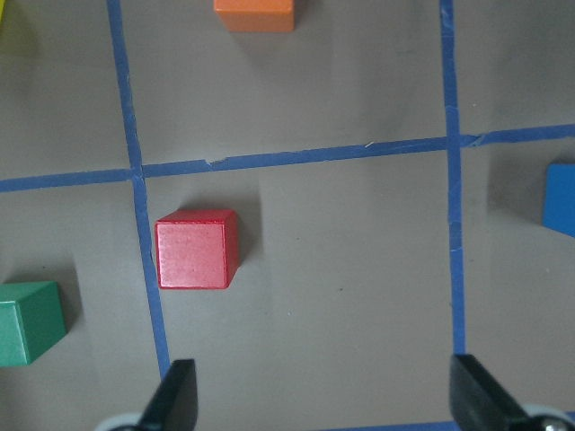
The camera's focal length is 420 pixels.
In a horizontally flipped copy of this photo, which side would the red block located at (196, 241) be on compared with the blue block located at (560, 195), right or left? Right.
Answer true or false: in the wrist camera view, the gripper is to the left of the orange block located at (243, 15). False.
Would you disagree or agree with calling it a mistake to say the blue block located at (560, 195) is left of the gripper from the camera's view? Agree.
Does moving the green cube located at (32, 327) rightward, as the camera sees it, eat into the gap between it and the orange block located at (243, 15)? Yes.
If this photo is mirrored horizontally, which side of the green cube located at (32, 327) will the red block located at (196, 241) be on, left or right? Left.
